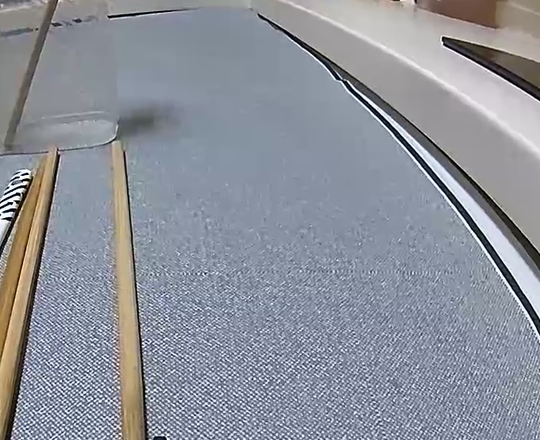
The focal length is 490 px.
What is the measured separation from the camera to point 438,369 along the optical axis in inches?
6.16

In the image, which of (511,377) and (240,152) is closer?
(511,377)

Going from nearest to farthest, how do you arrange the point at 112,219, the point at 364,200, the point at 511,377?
the point at 511,377 < the point at 112,219 < the point at 364,200

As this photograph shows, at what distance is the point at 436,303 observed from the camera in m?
0.185

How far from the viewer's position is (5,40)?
0.808 ft

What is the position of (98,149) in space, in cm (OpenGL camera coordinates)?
(-10.0, 4.5, -28.1)

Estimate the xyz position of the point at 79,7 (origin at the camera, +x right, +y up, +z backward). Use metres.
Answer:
(-0.098, 0.128, -0.249)

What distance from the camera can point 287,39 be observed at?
0.547 m

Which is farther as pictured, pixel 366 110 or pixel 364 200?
pixel 366 110

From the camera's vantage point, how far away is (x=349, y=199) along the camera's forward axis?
0.244 m

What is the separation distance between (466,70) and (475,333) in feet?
0.739

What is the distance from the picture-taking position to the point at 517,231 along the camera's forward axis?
0.225 m

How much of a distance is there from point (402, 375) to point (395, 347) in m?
0.012

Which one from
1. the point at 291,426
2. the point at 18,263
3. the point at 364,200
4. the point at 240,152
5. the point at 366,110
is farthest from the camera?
the point at 366,110

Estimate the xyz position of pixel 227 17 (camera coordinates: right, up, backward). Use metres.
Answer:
(-0.042, 0.293, -0.662)

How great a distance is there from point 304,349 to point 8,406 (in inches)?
3.79

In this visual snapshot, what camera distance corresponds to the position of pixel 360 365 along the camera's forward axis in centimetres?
15.4

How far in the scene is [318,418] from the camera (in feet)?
0.442

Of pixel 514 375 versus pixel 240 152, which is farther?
pixel 240 152

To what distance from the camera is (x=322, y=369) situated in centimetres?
15.1

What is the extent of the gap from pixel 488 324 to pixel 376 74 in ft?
0.738

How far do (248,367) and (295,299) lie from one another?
1.49 inches

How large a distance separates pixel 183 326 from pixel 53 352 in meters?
0.045
